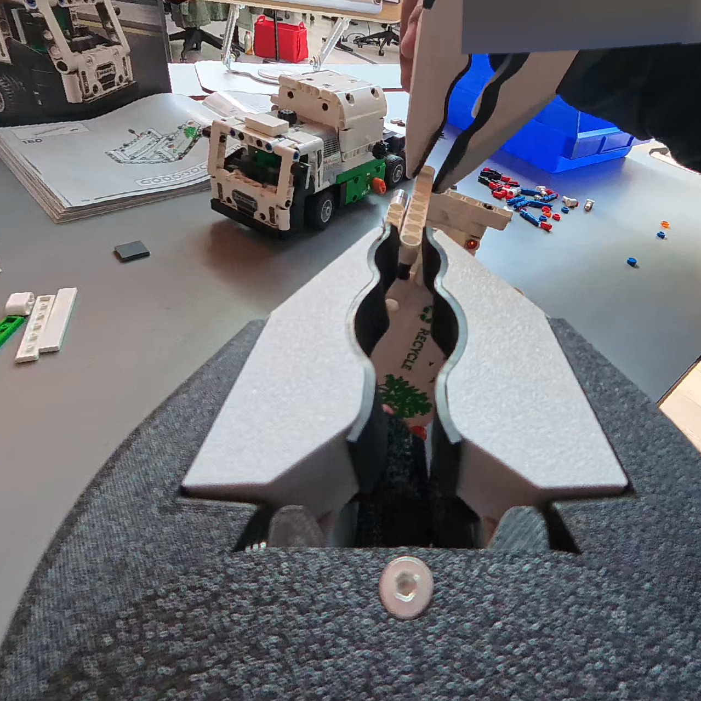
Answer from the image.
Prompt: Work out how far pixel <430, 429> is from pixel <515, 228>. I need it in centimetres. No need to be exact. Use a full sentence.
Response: The Euclidean distance from pixel <430, 429> to pixel <515, 228> measures 25 centimetres.

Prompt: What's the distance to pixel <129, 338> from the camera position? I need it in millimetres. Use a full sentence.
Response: Pixel <129, 338> sits 254 millimetres from the camera.

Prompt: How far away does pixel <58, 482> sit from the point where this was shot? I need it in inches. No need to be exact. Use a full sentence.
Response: From the viewpoint of this photo, pixel <58, 482> is 8 inches away.

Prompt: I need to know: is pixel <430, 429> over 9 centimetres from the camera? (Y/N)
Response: Y

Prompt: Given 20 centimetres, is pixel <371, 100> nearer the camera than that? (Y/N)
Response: N

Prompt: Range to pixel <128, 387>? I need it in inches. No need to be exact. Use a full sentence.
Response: Pixel <128, 387> has a depth from the camera of 9 inches.

